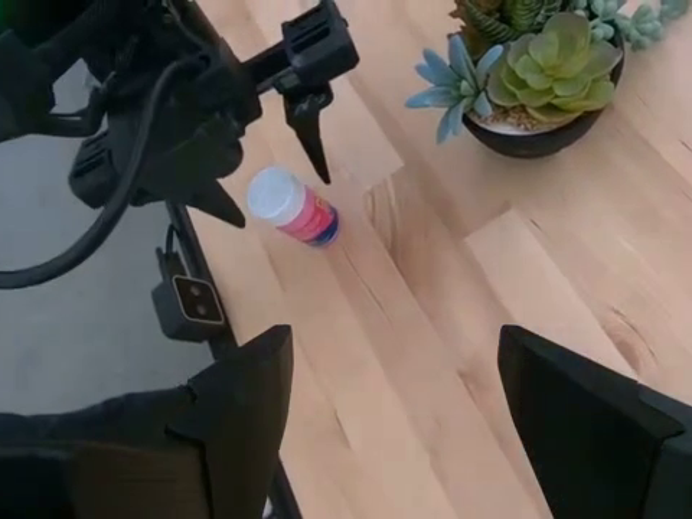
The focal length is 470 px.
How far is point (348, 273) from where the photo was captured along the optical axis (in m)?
0.370

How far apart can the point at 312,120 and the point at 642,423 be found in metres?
0.246

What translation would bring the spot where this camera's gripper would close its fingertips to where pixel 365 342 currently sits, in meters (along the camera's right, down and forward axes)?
(0.001, 0.042, 0.240)

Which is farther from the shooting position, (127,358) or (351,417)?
(127,358)

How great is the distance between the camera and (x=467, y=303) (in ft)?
1.061

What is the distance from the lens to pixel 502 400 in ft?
0.980

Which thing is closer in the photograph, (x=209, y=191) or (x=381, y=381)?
(x=209, y=191)

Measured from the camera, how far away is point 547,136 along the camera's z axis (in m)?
0.274

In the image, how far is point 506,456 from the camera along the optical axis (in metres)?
0.290

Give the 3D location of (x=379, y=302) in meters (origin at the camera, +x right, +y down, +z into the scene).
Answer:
(0.026, 0.032, 0.352)

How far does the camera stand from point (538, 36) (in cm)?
26.2

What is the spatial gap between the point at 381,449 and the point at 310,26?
270 millimetres

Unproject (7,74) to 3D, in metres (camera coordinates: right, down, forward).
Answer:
(-0.117, -0.064, 0.163)

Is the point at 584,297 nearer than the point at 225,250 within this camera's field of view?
Yes

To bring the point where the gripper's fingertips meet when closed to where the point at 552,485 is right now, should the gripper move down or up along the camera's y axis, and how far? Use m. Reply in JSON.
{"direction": "down", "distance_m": 0.021}

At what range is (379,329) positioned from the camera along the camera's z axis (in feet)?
1.138

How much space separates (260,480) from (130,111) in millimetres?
200

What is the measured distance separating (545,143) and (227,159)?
18.8cm

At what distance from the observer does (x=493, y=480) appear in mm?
290

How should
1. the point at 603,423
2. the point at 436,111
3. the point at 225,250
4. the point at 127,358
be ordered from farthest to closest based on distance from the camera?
the point at 127,358
the point at 225,250
the point at 436,111
the point at 603,423

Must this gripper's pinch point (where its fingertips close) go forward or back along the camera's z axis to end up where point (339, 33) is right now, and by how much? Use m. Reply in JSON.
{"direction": "forward", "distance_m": 0.128}

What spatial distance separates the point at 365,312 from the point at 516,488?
0.503 feet

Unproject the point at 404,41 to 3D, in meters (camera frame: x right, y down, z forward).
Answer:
(0.050, -0.187, 0.400)

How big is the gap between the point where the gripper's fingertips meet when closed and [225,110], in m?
0.149

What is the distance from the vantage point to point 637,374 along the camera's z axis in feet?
0.886

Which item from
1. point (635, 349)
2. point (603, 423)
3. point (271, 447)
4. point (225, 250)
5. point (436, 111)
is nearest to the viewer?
point (603, 423)

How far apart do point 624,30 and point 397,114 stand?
0.549 ft
